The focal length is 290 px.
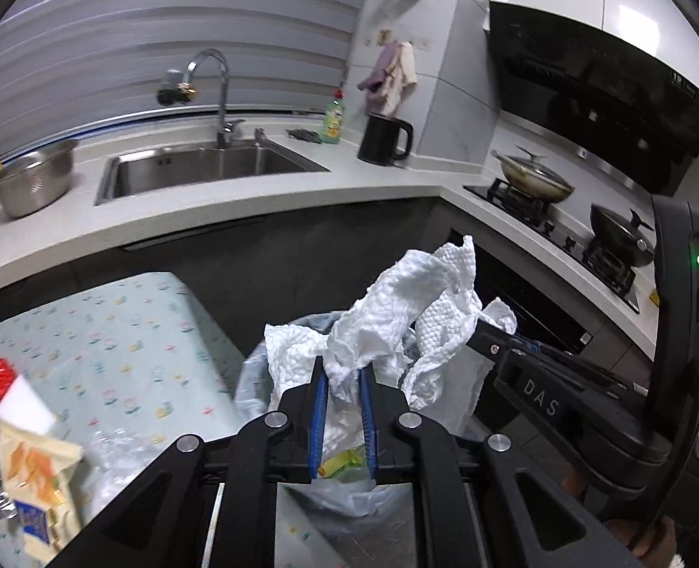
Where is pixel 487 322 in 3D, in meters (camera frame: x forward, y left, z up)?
(0.164, -0.085, -0.024)

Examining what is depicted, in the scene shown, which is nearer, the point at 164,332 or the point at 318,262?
the point at 164,332

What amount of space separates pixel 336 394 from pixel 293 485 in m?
0.172

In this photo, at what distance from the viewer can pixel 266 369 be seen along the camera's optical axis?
30.7 cm

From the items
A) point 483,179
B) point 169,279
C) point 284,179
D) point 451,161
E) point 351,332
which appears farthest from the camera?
point 483,179

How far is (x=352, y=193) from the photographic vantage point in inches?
26.32

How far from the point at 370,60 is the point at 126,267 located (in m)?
1.140

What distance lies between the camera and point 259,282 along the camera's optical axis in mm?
664

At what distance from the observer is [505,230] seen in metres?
0.766

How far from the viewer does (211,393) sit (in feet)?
0.863

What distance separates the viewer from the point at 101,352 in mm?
252

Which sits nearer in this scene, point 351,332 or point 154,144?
point 351,332

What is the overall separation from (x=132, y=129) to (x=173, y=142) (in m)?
0.171

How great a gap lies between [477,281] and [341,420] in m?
0.912

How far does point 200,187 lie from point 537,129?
4.411 ft

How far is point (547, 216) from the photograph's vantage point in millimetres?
1069

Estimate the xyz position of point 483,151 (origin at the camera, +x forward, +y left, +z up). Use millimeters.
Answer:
(1215, -656, 651)

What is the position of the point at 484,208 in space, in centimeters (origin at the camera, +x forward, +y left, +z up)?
(80.7, -41.7, 23.3)

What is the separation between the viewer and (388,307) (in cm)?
13.0

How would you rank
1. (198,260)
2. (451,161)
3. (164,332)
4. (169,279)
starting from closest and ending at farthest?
(164,332) < (169,279) < (198,260) < (451,161)

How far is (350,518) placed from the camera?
0.767 feet

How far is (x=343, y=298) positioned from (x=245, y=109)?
0.802m

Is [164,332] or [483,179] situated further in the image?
[483,179]
